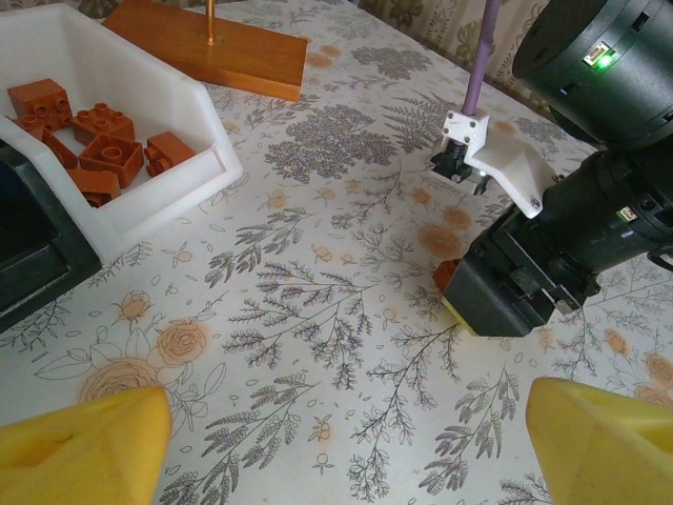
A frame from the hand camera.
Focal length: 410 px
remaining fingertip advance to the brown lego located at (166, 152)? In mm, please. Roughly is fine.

Roughly 227 mm

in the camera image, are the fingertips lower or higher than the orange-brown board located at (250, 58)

Lower

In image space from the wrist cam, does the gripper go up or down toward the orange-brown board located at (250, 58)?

Up

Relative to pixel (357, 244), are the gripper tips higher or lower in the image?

Lower

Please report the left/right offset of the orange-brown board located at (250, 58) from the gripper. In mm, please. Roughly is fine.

101 mm left

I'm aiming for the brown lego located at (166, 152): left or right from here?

Left

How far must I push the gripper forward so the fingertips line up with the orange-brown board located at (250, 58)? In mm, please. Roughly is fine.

Roughly 423 mm

